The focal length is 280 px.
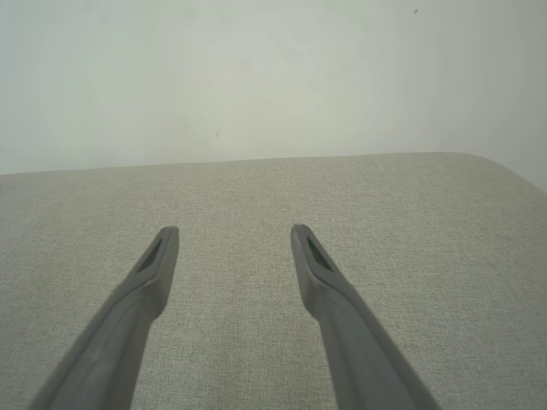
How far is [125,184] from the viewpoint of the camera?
0.42 m

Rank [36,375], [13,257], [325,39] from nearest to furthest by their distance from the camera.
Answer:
[36,375], [13,257], [325,39]

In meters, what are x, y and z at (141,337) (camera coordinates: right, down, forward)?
(-0.037, 0.037, 0.071)

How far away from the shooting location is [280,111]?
24.29 inches

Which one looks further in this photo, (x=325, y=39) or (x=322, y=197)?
(x=325, y=39)

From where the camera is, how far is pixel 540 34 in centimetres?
54.2

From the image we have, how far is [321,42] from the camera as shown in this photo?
55.4 centimetres

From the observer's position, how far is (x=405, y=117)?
24.45 inches

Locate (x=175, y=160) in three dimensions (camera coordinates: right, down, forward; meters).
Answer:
(-0.240, -0.109, 0.673)

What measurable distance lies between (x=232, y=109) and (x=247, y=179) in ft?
0.87

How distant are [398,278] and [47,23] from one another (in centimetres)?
76.0

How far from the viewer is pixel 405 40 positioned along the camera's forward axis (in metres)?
0.55

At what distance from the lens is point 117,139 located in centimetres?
64.6

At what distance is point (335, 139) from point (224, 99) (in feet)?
0.84

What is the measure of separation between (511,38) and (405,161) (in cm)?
33.5

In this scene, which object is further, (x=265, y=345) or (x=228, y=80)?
(x=228, y=80)

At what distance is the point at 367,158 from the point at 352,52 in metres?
0.23

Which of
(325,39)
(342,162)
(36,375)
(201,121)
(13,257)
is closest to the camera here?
(36,375)

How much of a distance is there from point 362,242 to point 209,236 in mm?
162

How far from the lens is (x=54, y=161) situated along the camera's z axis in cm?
67.3

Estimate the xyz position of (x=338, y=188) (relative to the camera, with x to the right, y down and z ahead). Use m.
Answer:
(0.086, -0.022, 0.385)

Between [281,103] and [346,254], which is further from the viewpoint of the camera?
[281,103]

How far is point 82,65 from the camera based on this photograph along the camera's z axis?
0.56m
